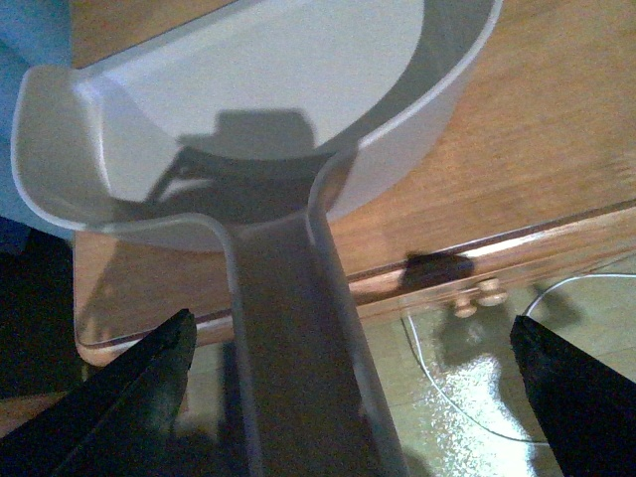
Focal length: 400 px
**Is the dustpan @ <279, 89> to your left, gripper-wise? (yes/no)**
Yes.

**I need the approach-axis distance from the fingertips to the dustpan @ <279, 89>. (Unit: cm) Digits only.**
14.0

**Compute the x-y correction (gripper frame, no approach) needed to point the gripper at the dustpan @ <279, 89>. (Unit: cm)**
left: 2.8, up: 3.6

